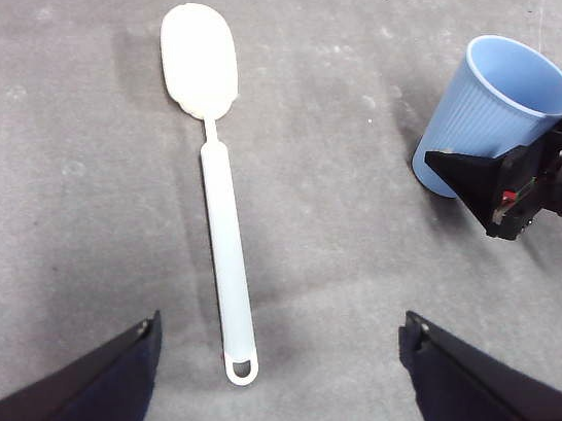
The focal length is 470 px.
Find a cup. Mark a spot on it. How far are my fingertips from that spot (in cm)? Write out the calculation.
Where the fingertips would meet: at (282, 328), depth ≈ 13.3 cm
Cup: at (497, 119), depth ≈ 30.0 cm
Forward = object depth - fingertip depth = 30.0 - 13.3 = 16.7 cm
Right of the fingertips ≈ 13.7 cm
Down from the fingertips ≈ -10.0 cm
Total distance = √(forward² + right² + down²) = √(16.7² + 13.7² + (-10.0)²) = 23.8 cm
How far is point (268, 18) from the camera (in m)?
0.447
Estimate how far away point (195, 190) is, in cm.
33.1
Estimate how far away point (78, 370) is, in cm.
9.7
